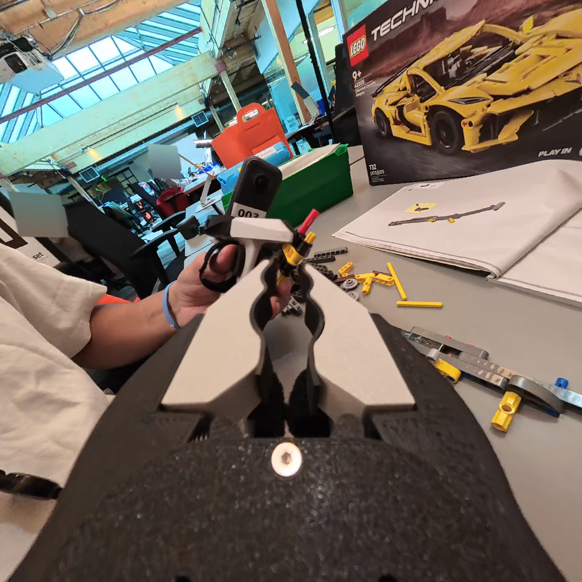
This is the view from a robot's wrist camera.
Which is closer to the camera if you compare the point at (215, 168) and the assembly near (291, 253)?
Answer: The assembly near (291, 253).
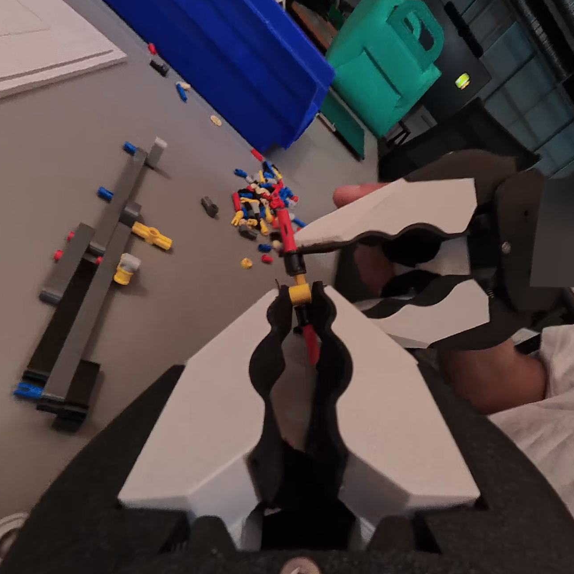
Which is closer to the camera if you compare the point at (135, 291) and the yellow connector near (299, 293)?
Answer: The yellow connector near (299, 293).
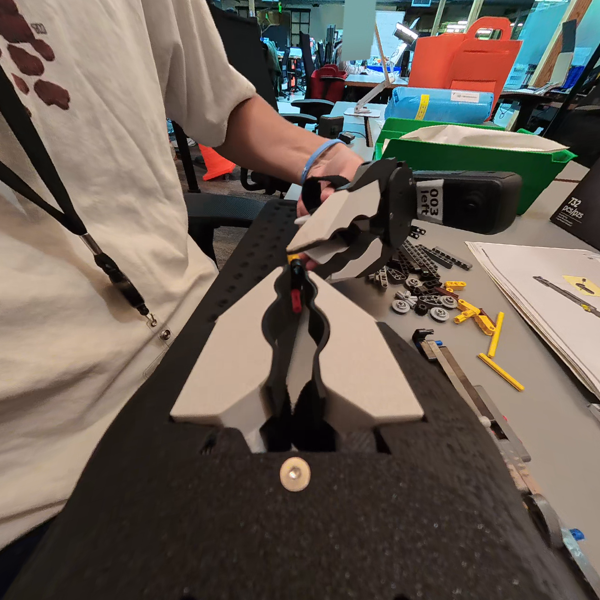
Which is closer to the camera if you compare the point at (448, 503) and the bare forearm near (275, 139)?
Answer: The point at (448, 503).
